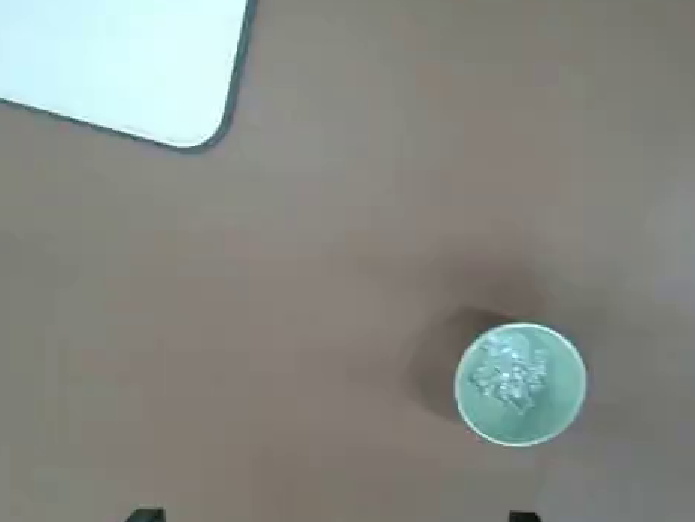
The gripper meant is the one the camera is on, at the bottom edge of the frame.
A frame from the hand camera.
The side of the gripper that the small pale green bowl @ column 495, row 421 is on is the right.
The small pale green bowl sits 22 in from the camera.
